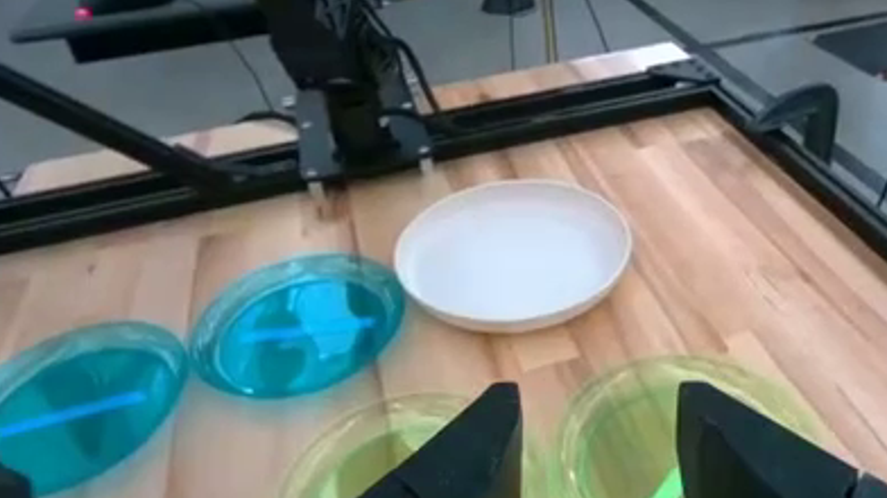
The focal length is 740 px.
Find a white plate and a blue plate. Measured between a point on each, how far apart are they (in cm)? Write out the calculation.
White plate: pixel (512, 254), depth ~ 59.5 cm
Blue plate: pixel (297, 327), depth ~ 53.9 cm
Offset across the image ~ 16.5 cm
Depth offset = 59.5 - 53.9 = 5.6 cm
Straight-line distance = sqrt(offset across the image**2 + depth offset**2) = sqrt(16.5**2 + 5.6**2) = 17.4 cm
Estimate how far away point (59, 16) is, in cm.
97.1
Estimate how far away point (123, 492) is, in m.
0.434
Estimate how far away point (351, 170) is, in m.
0.695
